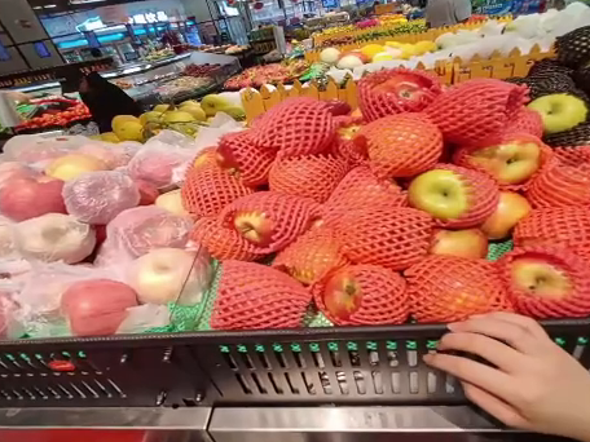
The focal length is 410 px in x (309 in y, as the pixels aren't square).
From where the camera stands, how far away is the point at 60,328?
418 millimetres

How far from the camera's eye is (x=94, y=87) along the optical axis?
110.55 inches

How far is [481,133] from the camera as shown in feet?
1.22

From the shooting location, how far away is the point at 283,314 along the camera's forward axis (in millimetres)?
361

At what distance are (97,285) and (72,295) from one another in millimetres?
26

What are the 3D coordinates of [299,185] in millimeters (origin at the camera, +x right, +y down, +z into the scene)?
(4, -49, 423)

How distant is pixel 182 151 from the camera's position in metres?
0.64

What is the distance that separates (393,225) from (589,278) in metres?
0.15

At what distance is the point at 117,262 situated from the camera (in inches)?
18.46

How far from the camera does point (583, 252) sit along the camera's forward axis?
0.35 meters

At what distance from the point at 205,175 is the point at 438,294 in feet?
1.01

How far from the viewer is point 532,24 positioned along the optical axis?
2.64 meters

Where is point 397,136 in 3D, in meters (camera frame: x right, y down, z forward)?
(0.092, -0.103, 0.370)

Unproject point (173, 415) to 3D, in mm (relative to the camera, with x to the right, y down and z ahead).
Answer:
(-132, 278, 443)

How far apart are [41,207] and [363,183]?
1.260ft

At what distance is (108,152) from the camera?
2.206 ft
